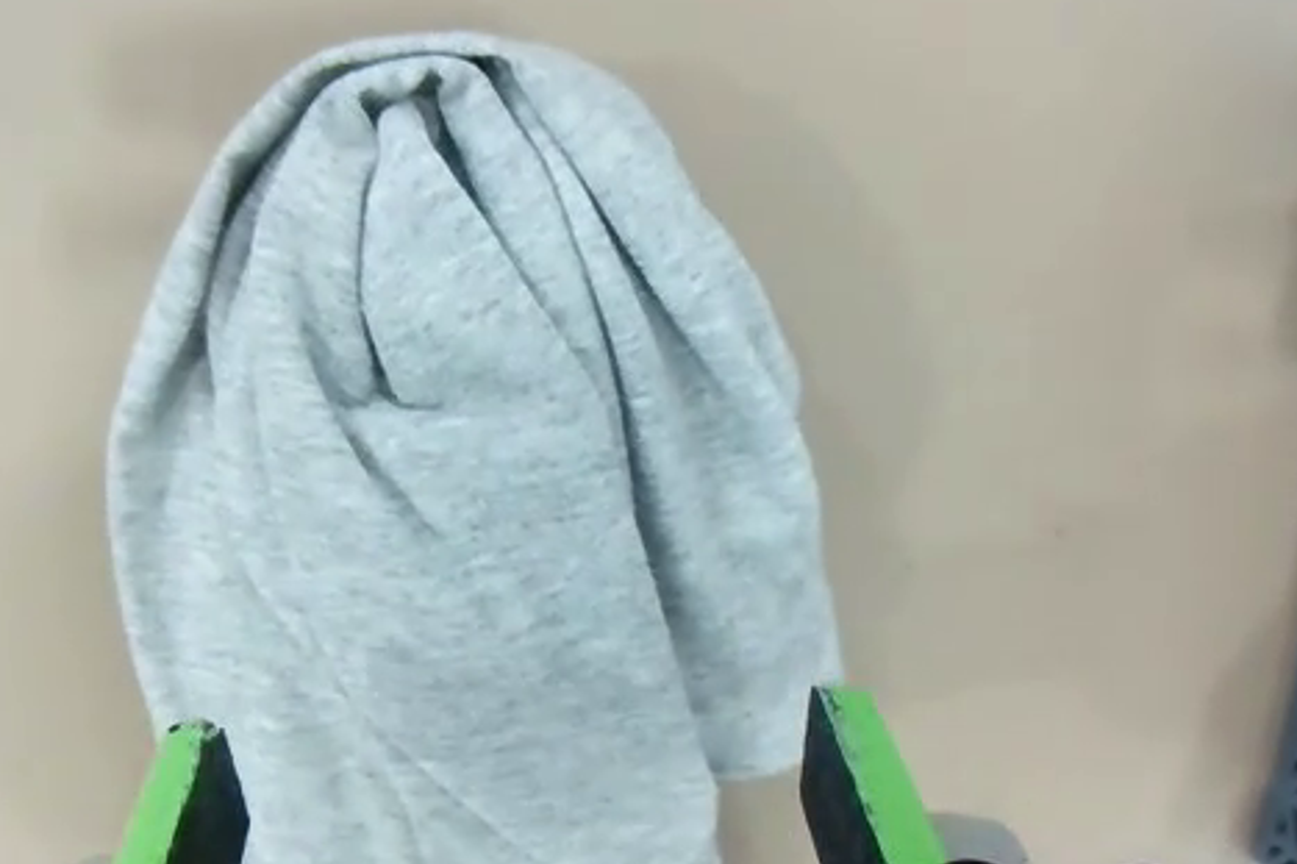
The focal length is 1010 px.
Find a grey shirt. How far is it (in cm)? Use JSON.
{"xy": [470, 587], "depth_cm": 15.8}
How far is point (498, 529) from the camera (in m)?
0.156
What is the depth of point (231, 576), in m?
0.176
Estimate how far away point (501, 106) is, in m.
0.143
